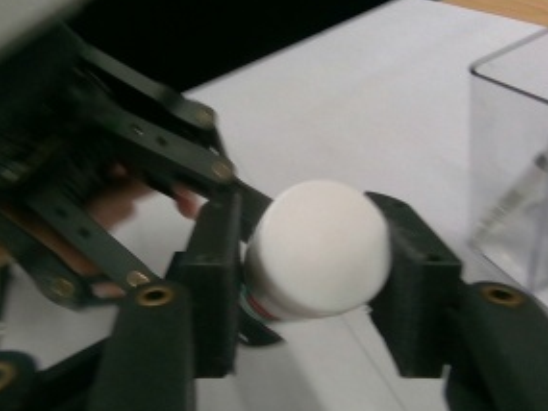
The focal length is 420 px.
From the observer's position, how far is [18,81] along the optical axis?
11.6 cm

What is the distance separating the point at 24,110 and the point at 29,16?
3.8 centimetres

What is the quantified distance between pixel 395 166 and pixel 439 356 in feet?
0.744

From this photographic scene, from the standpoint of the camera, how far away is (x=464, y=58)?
1.224ft

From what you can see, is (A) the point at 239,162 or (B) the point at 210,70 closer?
(A) the point at 239,162

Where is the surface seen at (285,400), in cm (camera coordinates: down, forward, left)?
(8.9, 18.9, -0.5)

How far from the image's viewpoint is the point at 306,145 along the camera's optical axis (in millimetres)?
339

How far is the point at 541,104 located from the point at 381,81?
25.6cm

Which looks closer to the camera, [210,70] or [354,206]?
[354,206]

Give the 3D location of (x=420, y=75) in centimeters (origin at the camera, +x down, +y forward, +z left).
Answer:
(-11.5, 37.1, -12.9)

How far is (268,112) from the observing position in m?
0.396

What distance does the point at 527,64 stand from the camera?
17.1cm

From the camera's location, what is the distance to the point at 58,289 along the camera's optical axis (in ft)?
0.407

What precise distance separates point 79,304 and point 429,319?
10.5cm

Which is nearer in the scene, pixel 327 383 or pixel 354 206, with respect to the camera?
pixel 354 206

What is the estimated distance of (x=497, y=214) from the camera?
0.192m

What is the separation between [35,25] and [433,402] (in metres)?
0.189

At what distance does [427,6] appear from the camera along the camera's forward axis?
475 mm

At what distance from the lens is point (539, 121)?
143 millimetres

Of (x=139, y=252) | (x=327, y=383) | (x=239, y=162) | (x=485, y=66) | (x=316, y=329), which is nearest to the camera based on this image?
(x=485, y=66)

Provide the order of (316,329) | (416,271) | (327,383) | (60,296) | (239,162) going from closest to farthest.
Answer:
(416,271) < (60,296) < (327,383) < (316,329) < (239,162)

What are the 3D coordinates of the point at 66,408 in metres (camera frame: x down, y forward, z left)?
(0.030, 0.060, 0.030)

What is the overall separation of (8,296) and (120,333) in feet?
0.971
